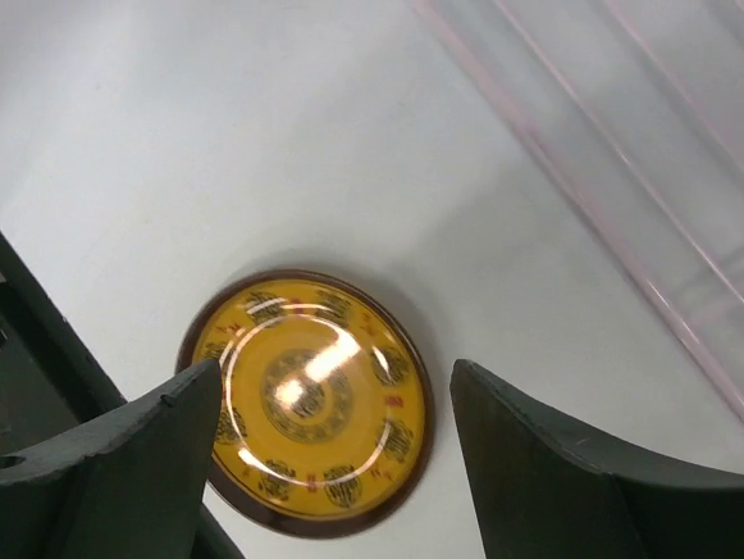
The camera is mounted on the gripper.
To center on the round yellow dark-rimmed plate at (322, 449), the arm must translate left.
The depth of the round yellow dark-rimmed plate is 10.9 inches.
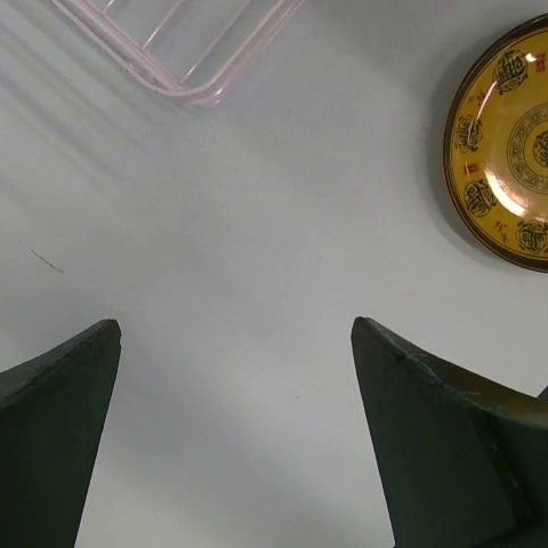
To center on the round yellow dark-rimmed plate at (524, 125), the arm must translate right.
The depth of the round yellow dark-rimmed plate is 10.7 inches.
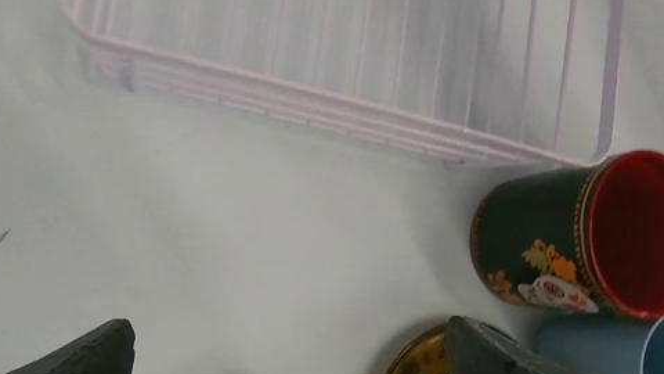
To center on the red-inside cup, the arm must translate right.
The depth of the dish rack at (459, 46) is 16.5 inches.
